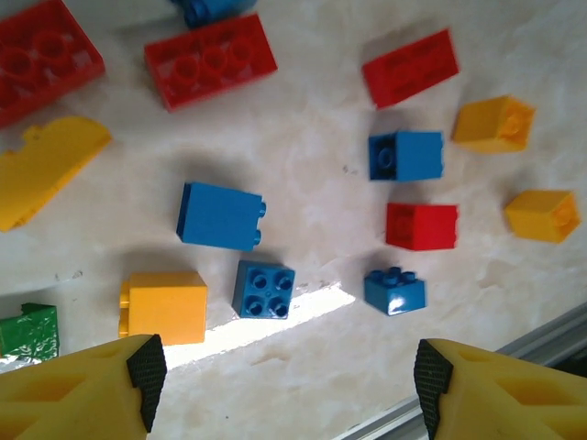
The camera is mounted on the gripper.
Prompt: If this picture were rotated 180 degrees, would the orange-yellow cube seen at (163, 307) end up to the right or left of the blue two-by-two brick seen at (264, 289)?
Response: Right

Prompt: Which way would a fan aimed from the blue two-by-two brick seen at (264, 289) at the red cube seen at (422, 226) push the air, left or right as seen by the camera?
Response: Right

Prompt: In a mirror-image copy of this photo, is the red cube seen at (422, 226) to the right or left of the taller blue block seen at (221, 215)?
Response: Left

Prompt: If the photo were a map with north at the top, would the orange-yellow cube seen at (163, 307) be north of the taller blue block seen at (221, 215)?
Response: No

